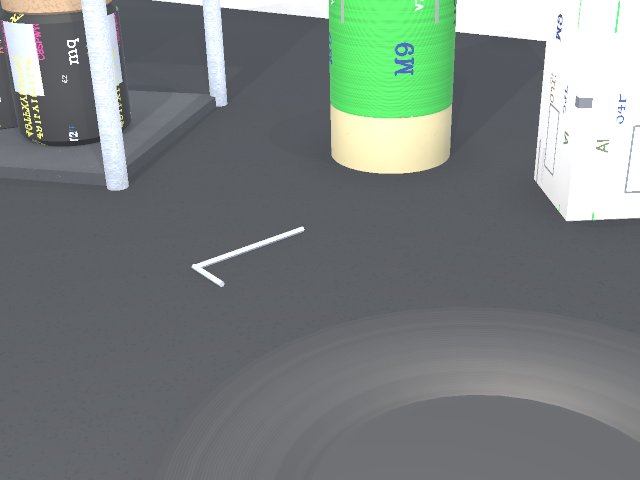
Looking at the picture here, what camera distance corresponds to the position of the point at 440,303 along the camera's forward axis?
1.421 feet

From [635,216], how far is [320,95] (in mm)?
346

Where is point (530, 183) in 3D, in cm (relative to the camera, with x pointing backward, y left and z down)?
(-57.7, -14.2, -3.8)

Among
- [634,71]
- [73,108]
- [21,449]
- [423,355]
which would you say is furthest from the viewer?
[73,108]

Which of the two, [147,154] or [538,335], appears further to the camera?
[147,154]

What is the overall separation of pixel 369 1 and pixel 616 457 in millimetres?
340

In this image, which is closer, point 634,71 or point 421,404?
point 421,404

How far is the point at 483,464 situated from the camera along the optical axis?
31.6 cm

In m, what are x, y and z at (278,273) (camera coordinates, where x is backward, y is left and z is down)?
(-0.467, 0.023, 0.018)

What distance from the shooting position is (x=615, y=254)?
0.478m

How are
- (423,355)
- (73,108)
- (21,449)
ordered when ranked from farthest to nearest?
(73,108)
(423,355)
(21,449)

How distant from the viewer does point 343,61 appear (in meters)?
0.583

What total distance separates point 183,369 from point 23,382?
7.0cm

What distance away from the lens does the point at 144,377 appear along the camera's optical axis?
38.0 centimetres

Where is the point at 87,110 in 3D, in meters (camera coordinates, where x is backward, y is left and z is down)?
(-0.630, 0.171, -0.095)

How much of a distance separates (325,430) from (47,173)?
34.9 cm

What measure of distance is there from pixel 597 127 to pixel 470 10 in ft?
1.781

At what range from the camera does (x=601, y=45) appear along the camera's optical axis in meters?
0.474

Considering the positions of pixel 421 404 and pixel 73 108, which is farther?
pixel 73 108

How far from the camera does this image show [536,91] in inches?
30.65

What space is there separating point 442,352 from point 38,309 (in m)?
0.207

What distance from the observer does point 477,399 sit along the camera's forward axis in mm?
353

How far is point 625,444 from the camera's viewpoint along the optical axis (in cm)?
32.5
